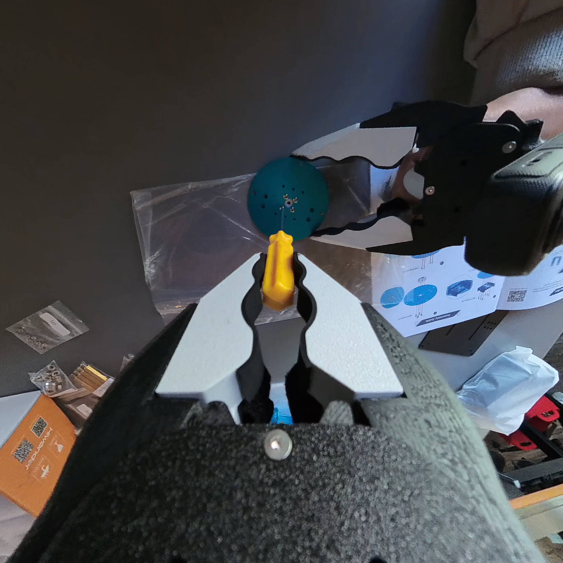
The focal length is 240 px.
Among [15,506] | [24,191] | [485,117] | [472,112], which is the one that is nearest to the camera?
[472,112]

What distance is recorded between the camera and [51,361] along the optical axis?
26.2 cm

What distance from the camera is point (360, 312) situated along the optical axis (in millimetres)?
90

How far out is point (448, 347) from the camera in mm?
398

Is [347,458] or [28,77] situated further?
[28,77]

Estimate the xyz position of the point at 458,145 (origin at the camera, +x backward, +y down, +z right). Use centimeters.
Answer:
(-14.6, -8.4, 10.9)

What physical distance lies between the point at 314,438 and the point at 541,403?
2.94 m

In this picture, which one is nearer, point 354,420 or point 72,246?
point 354,420

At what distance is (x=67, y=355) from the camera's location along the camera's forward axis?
0.860 ft

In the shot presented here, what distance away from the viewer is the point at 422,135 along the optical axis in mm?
155

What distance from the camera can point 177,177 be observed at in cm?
20.8

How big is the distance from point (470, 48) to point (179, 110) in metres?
0.25

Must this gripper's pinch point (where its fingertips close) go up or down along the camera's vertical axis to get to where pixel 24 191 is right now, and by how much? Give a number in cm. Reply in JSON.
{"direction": "up", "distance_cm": 5.8}

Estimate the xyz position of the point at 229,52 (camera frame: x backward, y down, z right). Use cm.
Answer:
(-17.8, -17.3, -3.9)

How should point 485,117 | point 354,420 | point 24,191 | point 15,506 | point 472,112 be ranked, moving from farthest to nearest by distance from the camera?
point 15,506, point 24,191, point 485,117, point 472,112, point 354,420

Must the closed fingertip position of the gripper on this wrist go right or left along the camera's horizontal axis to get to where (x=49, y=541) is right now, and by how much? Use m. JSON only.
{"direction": "left", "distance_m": 0.039}

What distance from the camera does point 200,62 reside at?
0.18 meters

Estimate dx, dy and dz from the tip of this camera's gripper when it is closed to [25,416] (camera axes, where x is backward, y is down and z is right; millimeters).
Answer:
(-96, 158, -269)

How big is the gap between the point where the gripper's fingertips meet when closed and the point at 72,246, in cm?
20.0

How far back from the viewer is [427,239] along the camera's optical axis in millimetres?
185

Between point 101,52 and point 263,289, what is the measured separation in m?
0.21

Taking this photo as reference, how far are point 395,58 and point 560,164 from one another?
0.610ft

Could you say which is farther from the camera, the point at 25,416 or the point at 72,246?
the point at 25,416

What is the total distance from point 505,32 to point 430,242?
15.6 cm

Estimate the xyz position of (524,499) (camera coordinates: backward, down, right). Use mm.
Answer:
(-1030, 949, 1060)

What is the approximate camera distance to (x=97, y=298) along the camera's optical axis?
9.49 inches

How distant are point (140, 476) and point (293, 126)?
0.24 metres
